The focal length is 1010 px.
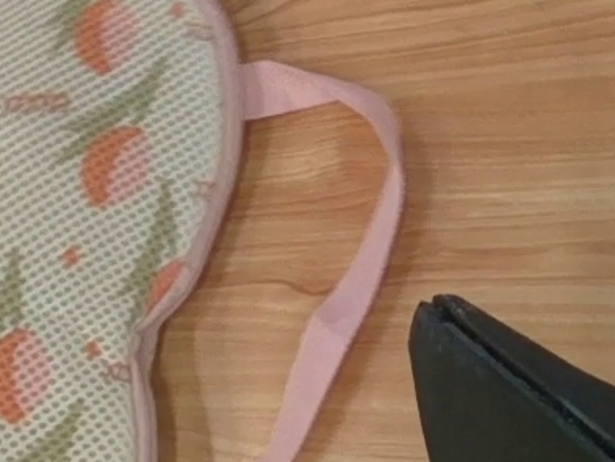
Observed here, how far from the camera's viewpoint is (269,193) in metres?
0.360

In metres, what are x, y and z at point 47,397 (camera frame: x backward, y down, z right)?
(-0.316, 0.053, -0.084)

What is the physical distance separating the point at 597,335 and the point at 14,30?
21.7 centimetres

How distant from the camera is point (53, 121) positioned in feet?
1.096

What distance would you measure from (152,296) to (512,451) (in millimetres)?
236

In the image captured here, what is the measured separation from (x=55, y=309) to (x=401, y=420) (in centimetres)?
11.6

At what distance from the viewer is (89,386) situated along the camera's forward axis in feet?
1.043

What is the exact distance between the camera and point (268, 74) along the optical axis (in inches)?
14.47

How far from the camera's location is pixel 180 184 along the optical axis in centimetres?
33.5

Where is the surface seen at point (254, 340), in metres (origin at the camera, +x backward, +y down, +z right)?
(-0.348, 0.037, -0.019)

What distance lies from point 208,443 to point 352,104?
0.126m

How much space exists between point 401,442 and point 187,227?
0.318ft

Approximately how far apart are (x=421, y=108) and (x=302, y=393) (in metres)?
0.104

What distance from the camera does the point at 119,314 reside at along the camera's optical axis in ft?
1.075

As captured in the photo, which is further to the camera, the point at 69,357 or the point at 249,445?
the point at 249,445

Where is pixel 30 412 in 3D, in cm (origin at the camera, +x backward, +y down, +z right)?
(-31.5, 5.8, -8.9)

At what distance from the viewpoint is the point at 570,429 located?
9.4 centimetres

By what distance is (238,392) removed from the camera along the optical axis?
0.346 m

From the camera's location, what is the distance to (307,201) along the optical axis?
13.98 inches
